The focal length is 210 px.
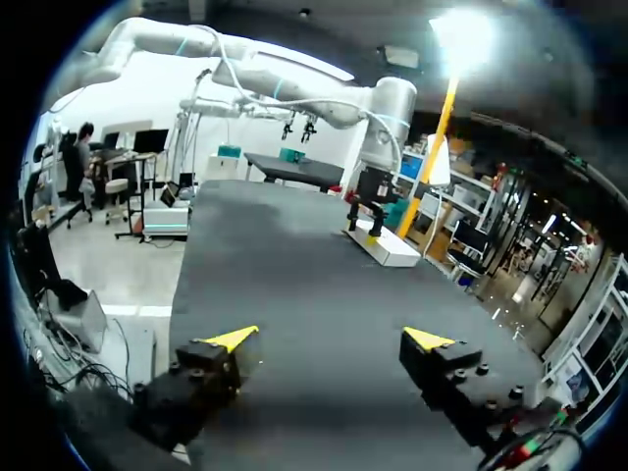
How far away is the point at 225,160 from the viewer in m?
2.446

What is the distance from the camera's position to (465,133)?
214.0cm

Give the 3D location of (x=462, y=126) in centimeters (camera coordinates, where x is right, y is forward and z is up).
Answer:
(203.0, 217.8, 189.8)

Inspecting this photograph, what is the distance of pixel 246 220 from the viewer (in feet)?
1.647

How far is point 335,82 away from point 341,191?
2.111 m

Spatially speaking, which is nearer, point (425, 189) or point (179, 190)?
point (425, 189)

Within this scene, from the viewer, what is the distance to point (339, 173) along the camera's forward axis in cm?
168.3

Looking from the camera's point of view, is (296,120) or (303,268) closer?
(303,268)

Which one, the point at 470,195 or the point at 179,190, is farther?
the point at 470,195

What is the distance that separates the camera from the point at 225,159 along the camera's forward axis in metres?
2.441

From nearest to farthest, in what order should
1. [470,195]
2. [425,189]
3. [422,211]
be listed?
[425,189], [470,195], [422,211]

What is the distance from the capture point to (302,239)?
1.644ft

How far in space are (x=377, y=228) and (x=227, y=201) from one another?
17.82 inches

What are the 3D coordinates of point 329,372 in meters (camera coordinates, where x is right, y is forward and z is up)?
(0.001, 0.212, -0.141)

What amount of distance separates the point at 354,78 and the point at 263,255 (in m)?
3.980

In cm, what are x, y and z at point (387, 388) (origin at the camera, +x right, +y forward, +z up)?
(7.3, 20.7, -16.9)

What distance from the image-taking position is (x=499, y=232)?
80.54 inches

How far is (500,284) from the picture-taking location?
11.044ft

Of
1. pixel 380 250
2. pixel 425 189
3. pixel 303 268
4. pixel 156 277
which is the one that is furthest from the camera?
pixel 156 277

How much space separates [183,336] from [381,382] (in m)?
0.245

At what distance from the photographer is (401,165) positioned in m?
3.140

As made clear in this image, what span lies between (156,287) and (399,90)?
1.574 meters

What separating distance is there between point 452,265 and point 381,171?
2.751m
